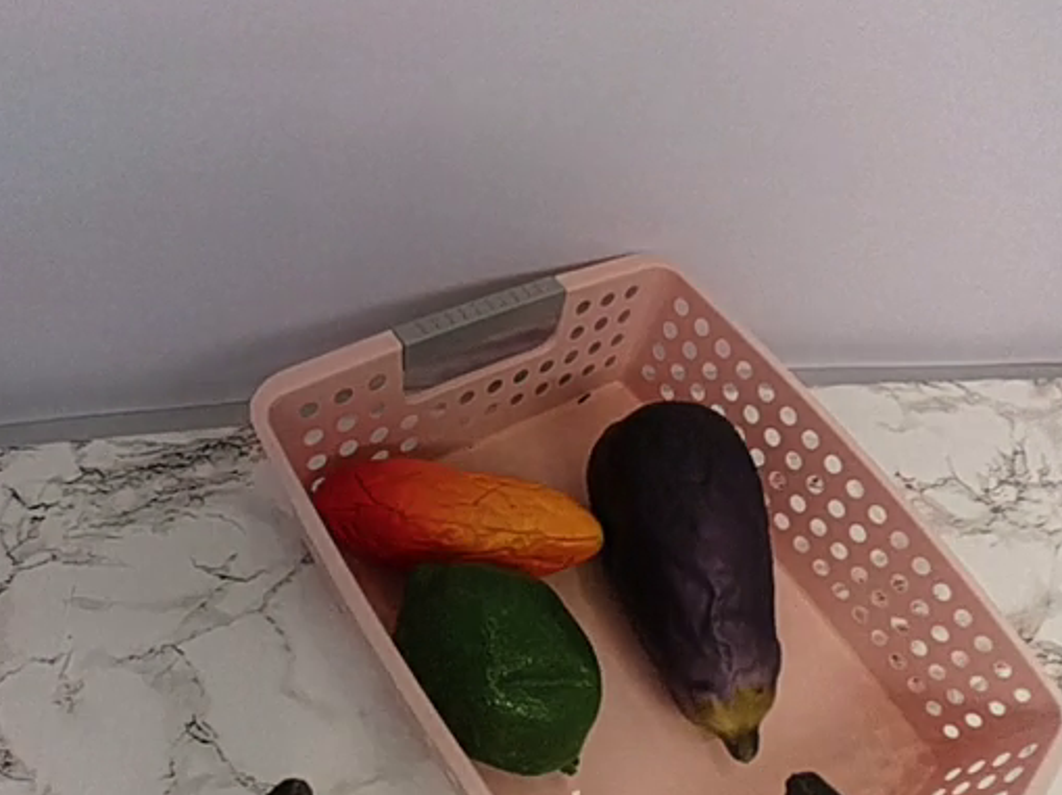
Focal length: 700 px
Of the pink basket and the dark green fruit at (x=497, y=664), the more distant from the viewpoint is the pink basket.
In the real world, the longest dimension of the purple eggplant is about 15 centimeters.
The orange fruit at (x=453, y=516) has a depth from the camera of 25 centimeters.
The physical width of the purple eggplant comes out to 6 centimeters.
